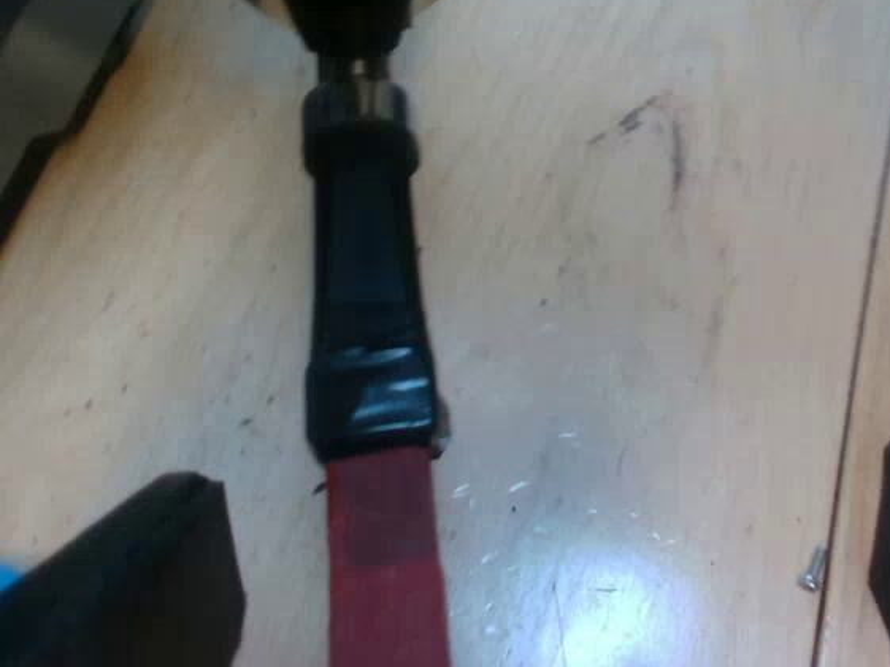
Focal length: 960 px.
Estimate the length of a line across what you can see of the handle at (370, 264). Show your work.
Physical size ≈ 7.7 cm
Opposite edges: (369, 83), (373, 450)
Size in the image = sqrt((373 - 369)^2 + (450 - 83)^2) = 367 px
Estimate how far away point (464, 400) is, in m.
0.304
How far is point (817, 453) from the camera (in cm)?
29.9
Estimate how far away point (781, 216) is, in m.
0.331
